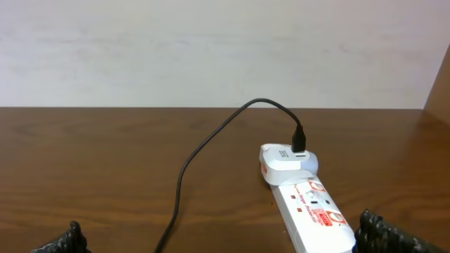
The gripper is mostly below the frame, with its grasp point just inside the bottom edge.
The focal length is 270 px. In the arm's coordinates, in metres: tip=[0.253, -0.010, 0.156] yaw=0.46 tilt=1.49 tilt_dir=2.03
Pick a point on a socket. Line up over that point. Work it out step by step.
Socket: pixel (310, 219)
Going straight down, the gripper lands: below the picture
Gap right in the picture ≈ 0.108 m
Gap up in the picture ≈ 0.156 m
Picture right, in the arm's axes = (cos(yaw), sin(yaw)) = (cos(0.46), sin(0.46)) = (0.896, 0.444)
Picture up, in the arm's axes = (-sin(yaw), cos(yaw)) = (-0.444, 0.896)
Move = gap right × picture right + gap up × picture up = 0.108 × (0.896, 0.444) + 0.156 × (-0.444, 0.896) = (0.028, 0.188) m
New position = tip + move = (0.253, -0.010) + (0.028, 0.188) = (0.281, 0.178) m
Distance to move = √(0.028² + 0.188²) = 0.190 m
Already lined up (within 0.02 m)? 0.190 ≥ 0.02, so no
